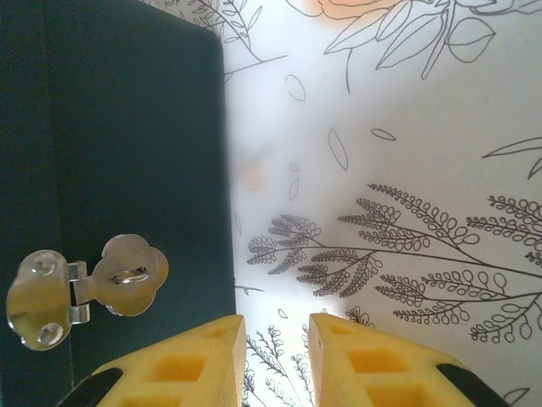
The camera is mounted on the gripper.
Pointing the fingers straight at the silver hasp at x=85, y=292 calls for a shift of 48 mm left and 17 mm up.
